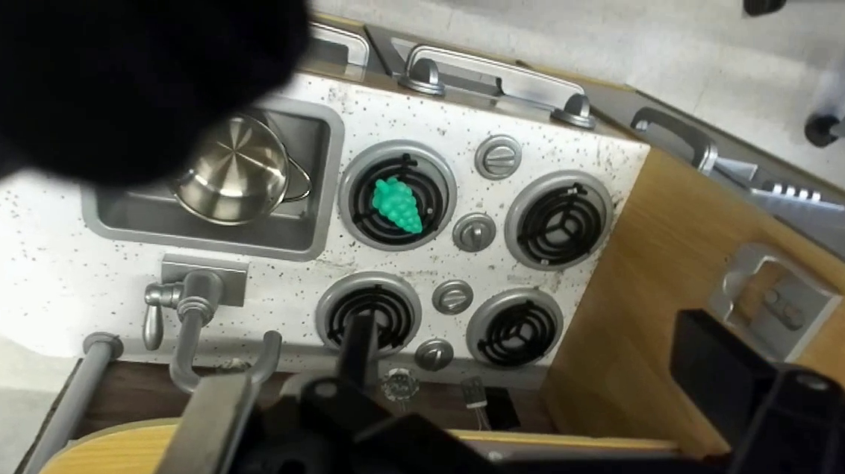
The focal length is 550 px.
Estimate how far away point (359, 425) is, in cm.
9.9
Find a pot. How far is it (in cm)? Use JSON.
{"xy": [233, 174], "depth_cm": 61.4}
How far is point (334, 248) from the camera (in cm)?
63.3
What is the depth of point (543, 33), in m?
1.09
